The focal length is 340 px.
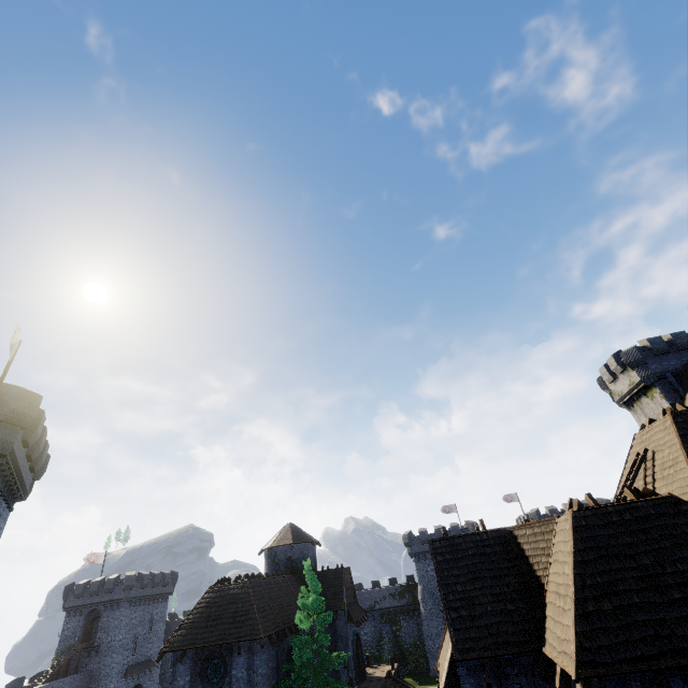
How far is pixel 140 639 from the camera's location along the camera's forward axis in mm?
50344

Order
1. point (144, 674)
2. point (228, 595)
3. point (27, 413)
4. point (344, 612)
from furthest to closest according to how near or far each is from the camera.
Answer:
1. point (144, 674)
2. point (344, 612)
3. point (228, 595)
4. point (27, 413)

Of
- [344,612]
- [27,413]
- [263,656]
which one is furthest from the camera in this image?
[344,612]

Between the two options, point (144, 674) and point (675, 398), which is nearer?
point (675, 398)

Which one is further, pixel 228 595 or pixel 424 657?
pixel 424 657

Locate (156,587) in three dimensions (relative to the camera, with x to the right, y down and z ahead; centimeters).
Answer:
(-2986, 3875, 5475)

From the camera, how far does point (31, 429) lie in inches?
749

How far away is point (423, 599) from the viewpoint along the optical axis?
166 ft

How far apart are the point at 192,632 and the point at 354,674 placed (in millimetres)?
16021

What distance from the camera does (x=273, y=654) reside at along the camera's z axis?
919 inches

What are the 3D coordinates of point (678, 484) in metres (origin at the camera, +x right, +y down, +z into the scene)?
(11.86, 4.97, 12.19)

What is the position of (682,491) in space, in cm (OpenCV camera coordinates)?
(1170, 512, 1191)

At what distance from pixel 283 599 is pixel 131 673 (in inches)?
1561

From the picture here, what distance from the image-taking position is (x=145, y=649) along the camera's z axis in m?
50.8

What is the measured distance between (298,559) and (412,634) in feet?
101

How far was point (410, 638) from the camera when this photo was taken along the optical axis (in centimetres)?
5131

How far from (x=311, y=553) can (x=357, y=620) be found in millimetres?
7295

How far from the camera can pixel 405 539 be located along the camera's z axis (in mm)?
54781

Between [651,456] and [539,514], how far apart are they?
154 feet

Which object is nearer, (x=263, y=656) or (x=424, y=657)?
(x=263, y=656)

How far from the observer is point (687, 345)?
108 ft

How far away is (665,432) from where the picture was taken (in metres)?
14.0

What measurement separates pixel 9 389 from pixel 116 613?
50176mm
